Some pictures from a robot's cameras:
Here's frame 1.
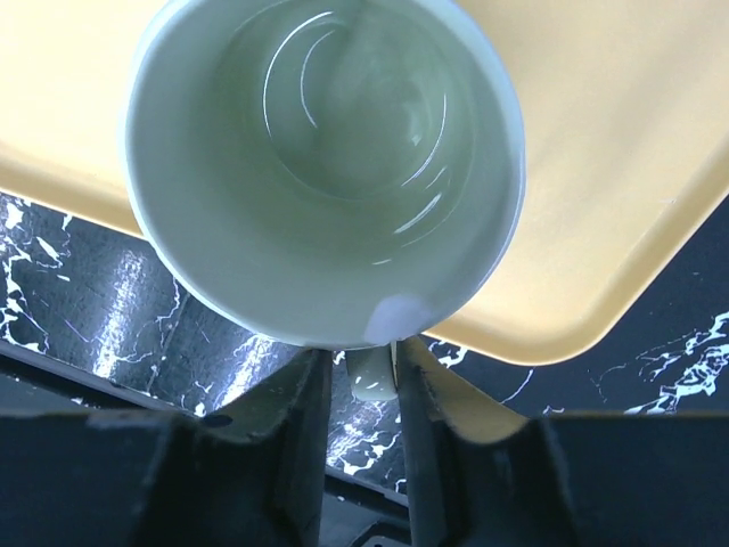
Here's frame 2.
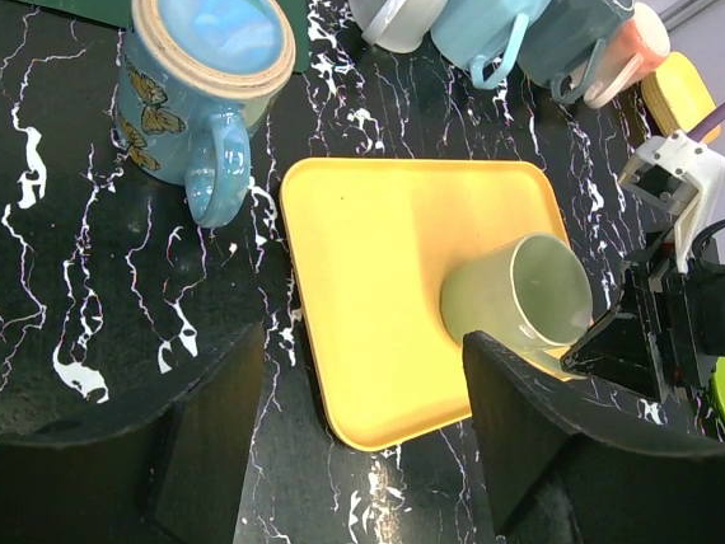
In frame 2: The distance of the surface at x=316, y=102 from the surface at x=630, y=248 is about 42 centimeters.
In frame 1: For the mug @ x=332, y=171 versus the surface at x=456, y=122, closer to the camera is the surface at x=456, y=122.
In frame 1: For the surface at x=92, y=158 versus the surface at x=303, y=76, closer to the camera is the surface at x=303, y=76.
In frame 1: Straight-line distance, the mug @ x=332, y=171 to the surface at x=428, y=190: 4 centimeters.
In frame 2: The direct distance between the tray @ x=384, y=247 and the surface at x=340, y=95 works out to 14 centimeters.
